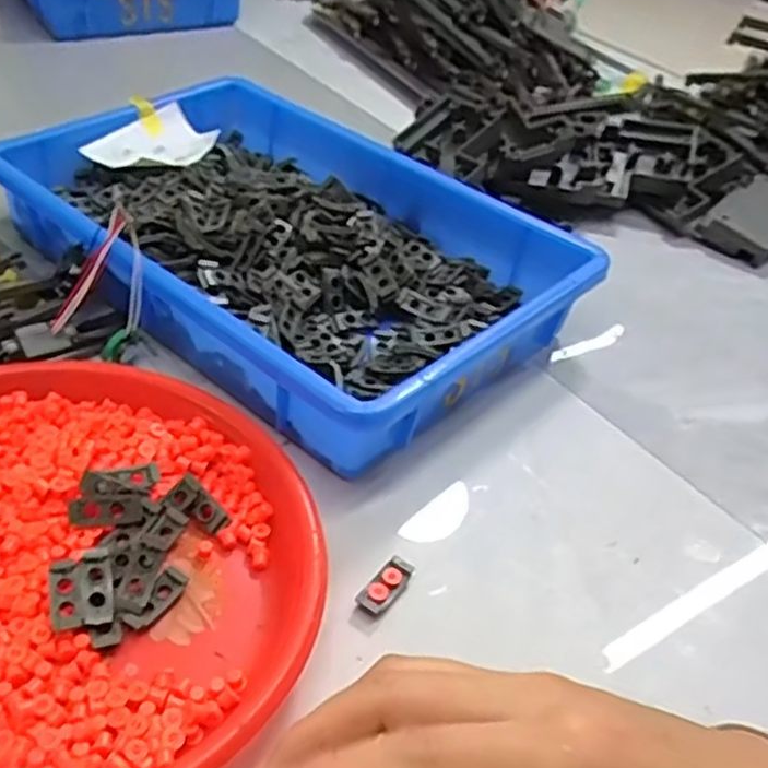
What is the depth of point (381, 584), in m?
0.374
